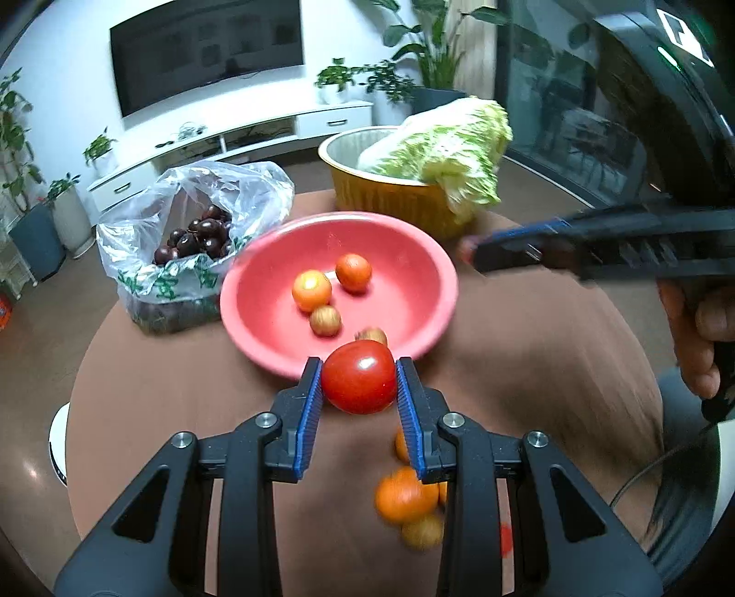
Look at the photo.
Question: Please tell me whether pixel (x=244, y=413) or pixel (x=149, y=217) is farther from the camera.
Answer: Pixel (x=149, y=217)

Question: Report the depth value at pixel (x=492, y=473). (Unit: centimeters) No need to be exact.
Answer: About 5cm

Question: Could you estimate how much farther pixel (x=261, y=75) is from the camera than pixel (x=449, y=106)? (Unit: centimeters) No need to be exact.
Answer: About 121cm

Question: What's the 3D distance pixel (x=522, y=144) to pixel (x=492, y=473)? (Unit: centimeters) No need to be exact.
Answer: About 289cm

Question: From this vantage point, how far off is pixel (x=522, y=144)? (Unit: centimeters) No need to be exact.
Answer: About 205cm

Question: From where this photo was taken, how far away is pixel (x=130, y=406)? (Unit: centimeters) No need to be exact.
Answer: About 19cm

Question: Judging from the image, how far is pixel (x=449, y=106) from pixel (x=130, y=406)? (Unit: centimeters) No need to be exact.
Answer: About 44cm

